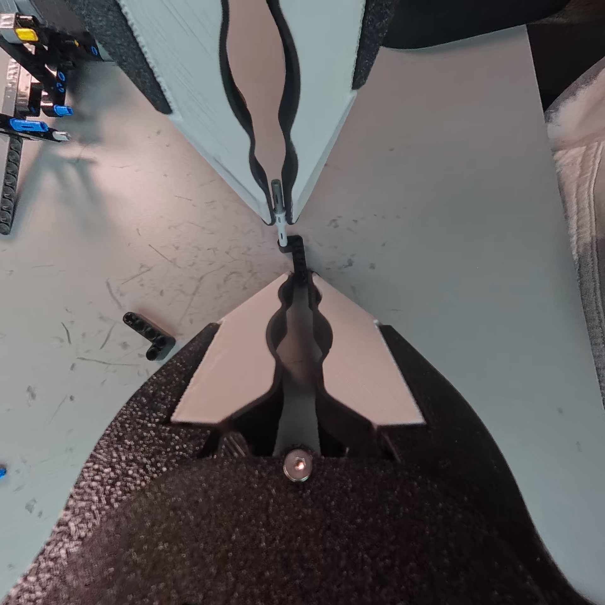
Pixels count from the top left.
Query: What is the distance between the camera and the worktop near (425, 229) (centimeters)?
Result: I'd say 16.2 cm.
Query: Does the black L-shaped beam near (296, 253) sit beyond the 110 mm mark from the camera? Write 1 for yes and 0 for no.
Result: 1
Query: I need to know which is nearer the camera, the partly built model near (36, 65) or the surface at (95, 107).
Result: It looks like the partly built model near (36, 65) is nearer.
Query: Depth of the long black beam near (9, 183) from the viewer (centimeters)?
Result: About 16.4 cm.
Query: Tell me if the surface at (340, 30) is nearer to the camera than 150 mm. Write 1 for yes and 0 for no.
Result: 1
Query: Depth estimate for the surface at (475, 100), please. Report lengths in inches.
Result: About 7.2 in from the camera.
